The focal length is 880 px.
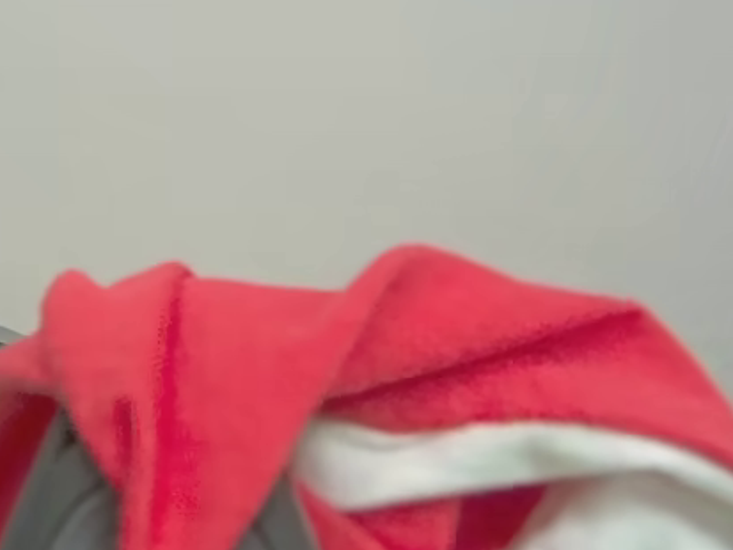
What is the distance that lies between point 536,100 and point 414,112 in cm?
7.8

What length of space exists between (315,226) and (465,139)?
0.433ft

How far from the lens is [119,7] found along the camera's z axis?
64.9 cm

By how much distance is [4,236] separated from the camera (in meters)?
0.79

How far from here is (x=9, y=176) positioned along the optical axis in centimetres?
75.6

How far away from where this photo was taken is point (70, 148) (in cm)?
71.8

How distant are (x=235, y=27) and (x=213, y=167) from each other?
0.11 meters

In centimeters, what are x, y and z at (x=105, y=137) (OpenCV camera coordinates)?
(-21.7, -11.6, 70.2)

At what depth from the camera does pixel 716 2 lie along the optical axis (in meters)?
0.53

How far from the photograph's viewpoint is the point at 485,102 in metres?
0.59

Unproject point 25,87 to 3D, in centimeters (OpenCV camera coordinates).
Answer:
(-29.3, -16.3, 71.0)

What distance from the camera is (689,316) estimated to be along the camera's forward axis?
0.60m

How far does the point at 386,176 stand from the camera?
631 mm

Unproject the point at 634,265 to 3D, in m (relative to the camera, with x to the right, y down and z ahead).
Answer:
(0.164, -0.006, 0.597)

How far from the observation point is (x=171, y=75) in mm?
658
